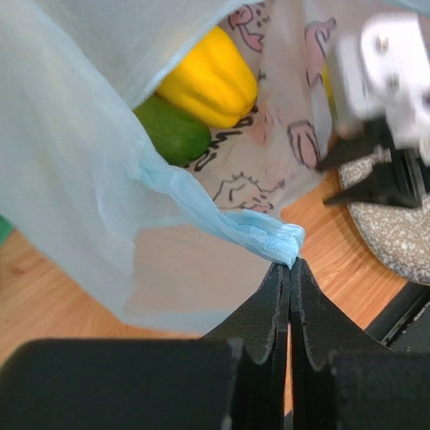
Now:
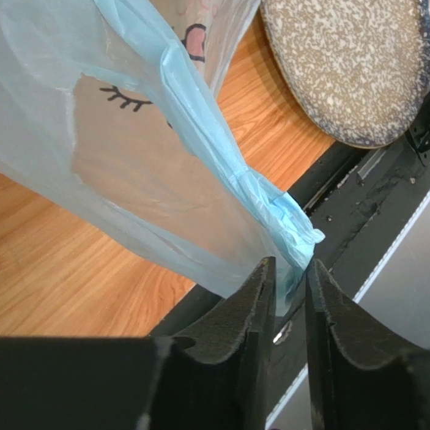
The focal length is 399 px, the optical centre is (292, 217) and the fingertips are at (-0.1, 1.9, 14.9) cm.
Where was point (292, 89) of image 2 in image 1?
[368, 243]
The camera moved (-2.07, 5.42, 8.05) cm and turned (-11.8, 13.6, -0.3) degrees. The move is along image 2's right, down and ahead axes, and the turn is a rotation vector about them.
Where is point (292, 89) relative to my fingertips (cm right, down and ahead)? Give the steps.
In image 1: (368, 243)
Lens distortion: small
Without the rotation = (368, 243) rotated by (11.8, -13.6, 0.3) degrees = (272, 160)
Parallax in y = 160 − 89 = 71 px
Pixels from centre = 160 − 217 = -57 px
Depth = (focal length × move down − pixels from centre × move ahead) / parallax = (399 × 5.42 − (-57) × 8.05) / 71 = (2162.58 − (-458.85)) / 71 = 2621.43 / 71 = 36.9 cm
Right of the camera = (x − centre x) × depth / focal length = (292 − 292) × 36.9 / 399 = 0.0 cm
Down from the camera = (y − centre y) × depth / focal length = (89 − 217) × 36.9 / 399 = -11.8 cm
Offset = (right, down, depth) − fingertips = (0.0, -11.8, 36.9) − (-0.1, 1.9, 14.9) = (0.1, -13.7, 22.0) cm
Between the fingers? no
